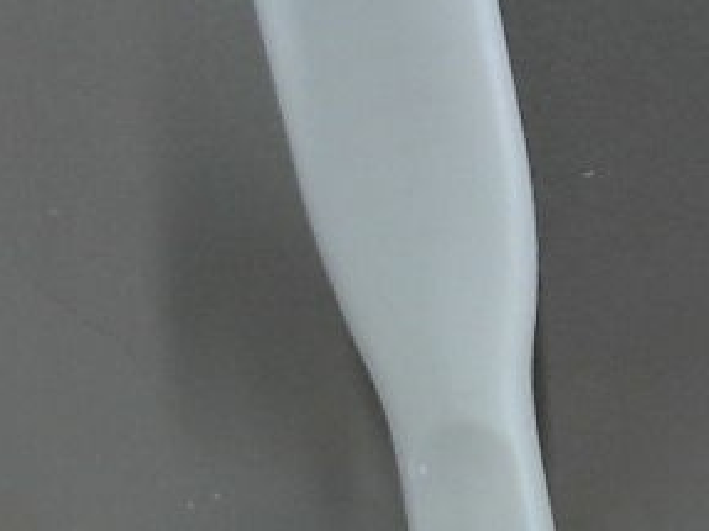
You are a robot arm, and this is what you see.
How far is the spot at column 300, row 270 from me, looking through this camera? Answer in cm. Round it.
Close to 25 cm.
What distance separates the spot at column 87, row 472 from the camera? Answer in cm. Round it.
Estimated at 26 cm.
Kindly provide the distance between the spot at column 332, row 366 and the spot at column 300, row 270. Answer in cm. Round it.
Around 2 cm, point to point.
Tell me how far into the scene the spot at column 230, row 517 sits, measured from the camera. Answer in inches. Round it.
Somewhere near 10 in.
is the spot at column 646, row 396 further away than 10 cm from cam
Yes.
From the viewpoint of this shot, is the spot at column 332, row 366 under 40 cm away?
Yes.
